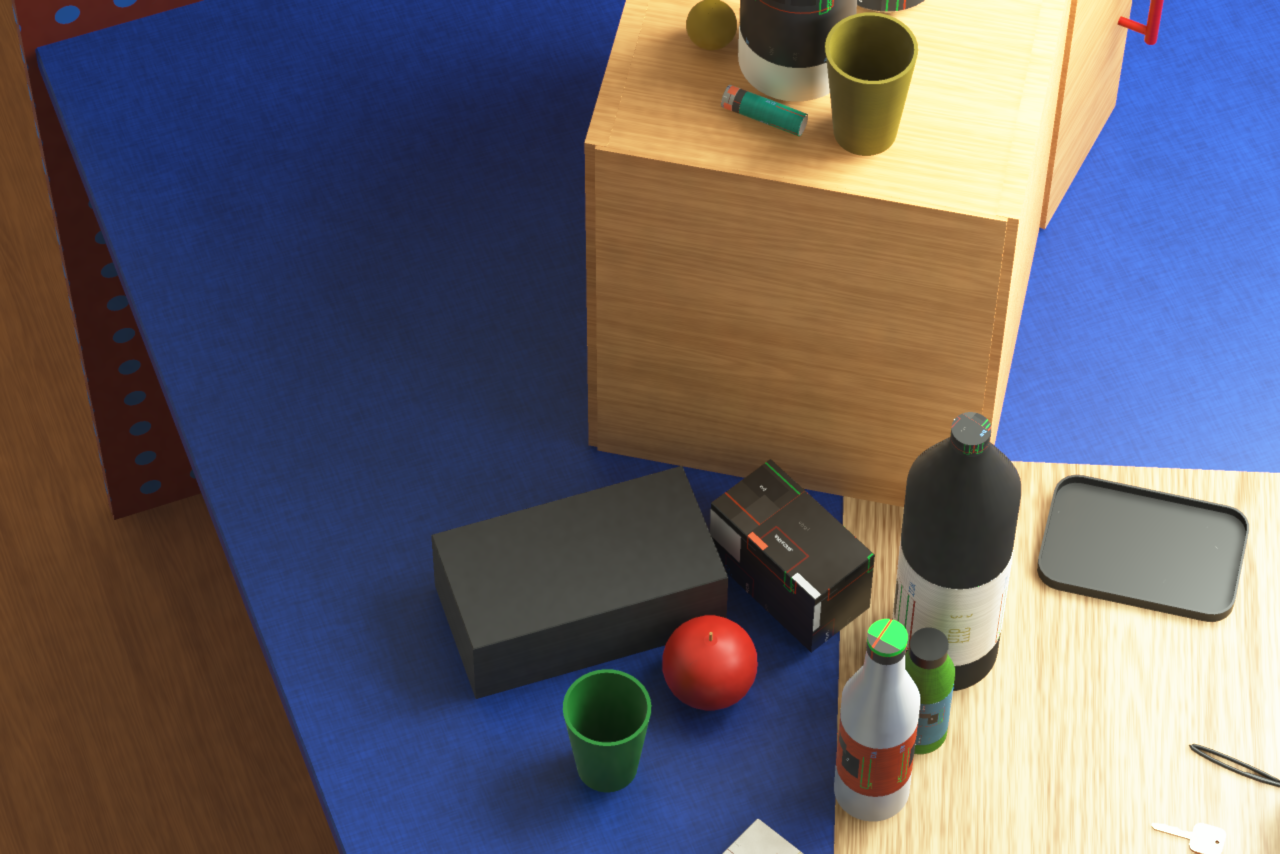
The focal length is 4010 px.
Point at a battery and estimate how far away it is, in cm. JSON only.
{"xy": [764, 110], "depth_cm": 302.3}
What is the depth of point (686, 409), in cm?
328.0
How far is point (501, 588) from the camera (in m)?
3.19
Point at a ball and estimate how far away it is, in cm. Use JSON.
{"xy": [711, 24], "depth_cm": 304.7}
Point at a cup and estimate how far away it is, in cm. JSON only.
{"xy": [607, 727], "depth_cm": 318.4}
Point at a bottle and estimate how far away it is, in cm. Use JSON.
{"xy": [877, 729], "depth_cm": 304.4}
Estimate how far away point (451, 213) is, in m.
3.50
